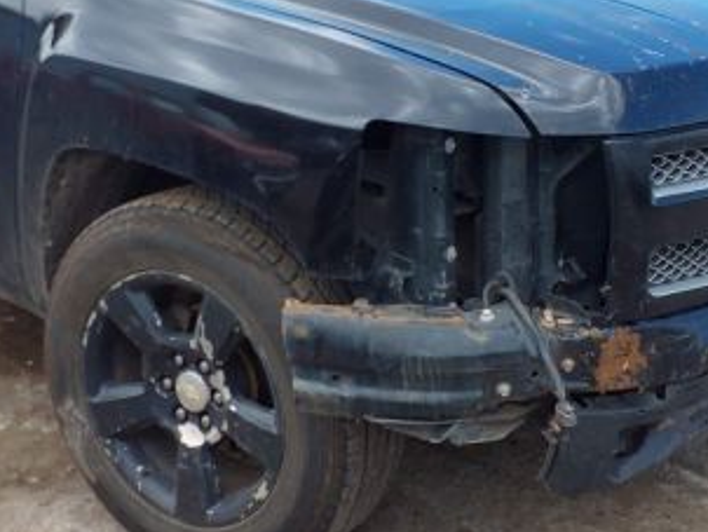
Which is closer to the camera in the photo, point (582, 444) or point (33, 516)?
point (582, 444)

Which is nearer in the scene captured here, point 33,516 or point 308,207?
point 308,207

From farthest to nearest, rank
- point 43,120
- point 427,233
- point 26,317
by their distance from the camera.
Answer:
point 26,317 > point 43,120 > point 427,233

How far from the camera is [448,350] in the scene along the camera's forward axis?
2.26 metres

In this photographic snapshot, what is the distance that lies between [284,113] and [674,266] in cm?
83

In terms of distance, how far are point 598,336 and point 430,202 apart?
15.7 inches

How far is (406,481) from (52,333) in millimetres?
1035

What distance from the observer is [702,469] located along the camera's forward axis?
3.46 metres

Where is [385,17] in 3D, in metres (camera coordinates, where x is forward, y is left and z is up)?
(2.49, -0.06, 0.50)

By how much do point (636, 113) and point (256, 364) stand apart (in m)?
0.97

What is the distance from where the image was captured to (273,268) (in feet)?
8.18

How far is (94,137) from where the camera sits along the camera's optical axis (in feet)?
9.01

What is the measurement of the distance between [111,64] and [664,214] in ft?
3.98

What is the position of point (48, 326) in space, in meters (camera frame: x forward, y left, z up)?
(2.99, 0.75, -0.15)

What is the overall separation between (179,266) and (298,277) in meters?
0.30

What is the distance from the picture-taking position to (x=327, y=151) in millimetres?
2308

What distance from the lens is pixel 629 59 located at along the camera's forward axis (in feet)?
7.77

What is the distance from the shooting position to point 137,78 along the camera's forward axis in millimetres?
2621

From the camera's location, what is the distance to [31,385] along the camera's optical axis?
3764mm

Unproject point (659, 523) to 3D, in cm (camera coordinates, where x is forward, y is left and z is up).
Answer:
(320, -77, -65)

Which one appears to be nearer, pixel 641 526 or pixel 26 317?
pixel 641 526

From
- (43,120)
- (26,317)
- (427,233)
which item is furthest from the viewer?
(26,317)

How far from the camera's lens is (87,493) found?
126 inches
